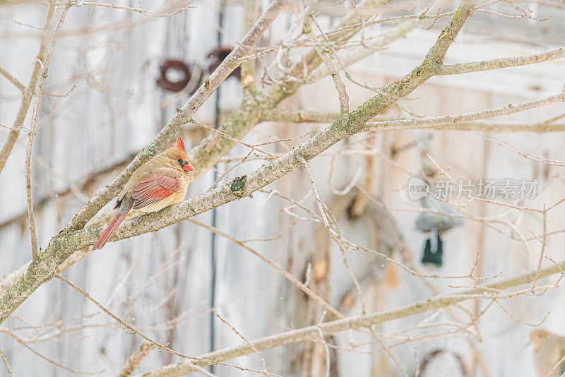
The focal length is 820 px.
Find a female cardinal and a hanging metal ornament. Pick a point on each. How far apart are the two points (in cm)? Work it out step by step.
Female cardinal: pixel (152, 187), depth ≈ 114.0 cm
Hanging metal ornament: pixel (435, 227), depth ≈ 160.8 cm
Offset across the image ≈ 48.8 cm
Depth offset = 160.8 − 114.0 = 46.8 cm
Total distance = √(offset across the image² + depth offset²) = √(48.8² + 46.8²) = 67.6 cm
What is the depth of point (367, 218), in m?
1.592
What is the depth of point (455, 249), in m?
1.614
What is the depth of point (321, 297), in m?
1.571
